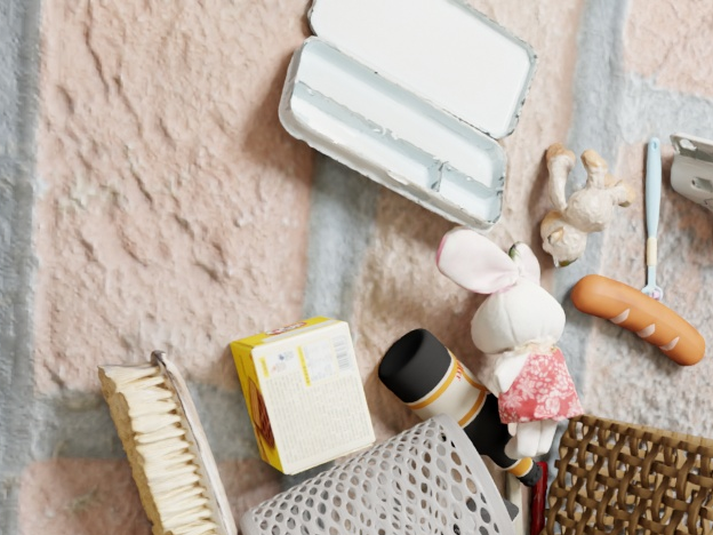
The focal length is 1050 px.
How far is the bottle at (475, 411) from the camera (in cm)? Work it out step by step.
Opposite edges: (393, 342), (535, 485)
Real size ≈ 17.7 cm
Apparent size = √((535 − 393)² + (485 − 342)²) = 202 px
Distance from the camera = focal length × real size / apparent size = 1050 × 17.7 / 202 = 92.0 cm
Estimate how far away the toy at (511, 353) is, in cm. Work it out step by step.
Opposite edges: (463, 228), (546, 455)
Real size ≈ 20.4 cm
Apparent size = √((546 − 463)² + (455 − 228)²) = 242 px
Distance from the camera = focal length × real size / apparent size = 1050 × 20.4 / 242 = 88.5 cm
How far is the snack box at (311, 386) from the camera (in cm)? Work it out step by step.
Opposite edges: (286, 327), (326, 463)
Real size ≈ 11.4 cm
Apparent size = √((326 − 286)² + (463 − 327)²) = 142 px
Distance from the camera = focal length × real size / apparent size = 1050 × 11.4 / 142 = 84.3 cm
